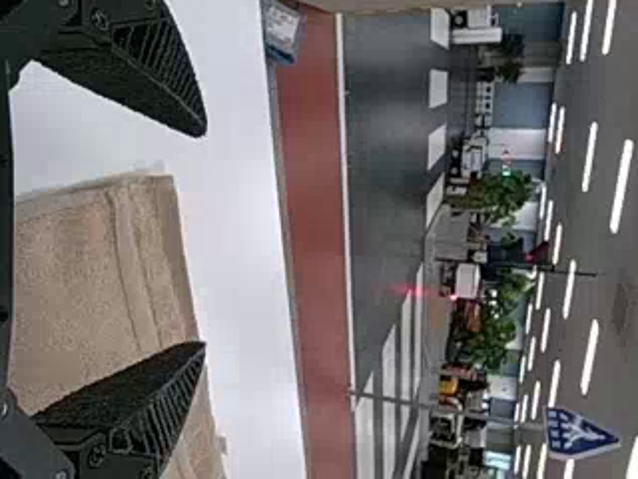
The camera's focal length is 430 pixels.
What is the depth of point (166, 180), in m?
0.325
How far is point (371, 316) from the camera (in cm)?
411.6
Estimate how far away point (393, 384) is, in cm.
534.4
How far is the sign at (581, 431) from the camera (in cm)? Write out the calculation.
Real size ~ 42.3 cm
Endpoints: (546, 435), (606, 429)
Apparent size = sqrt((606 - 546)**2 + (435 - 429)**2) = 60 px
Depth = focal length * real size / apparent size = 430 * 42.3 / 60 = 303.1 cm
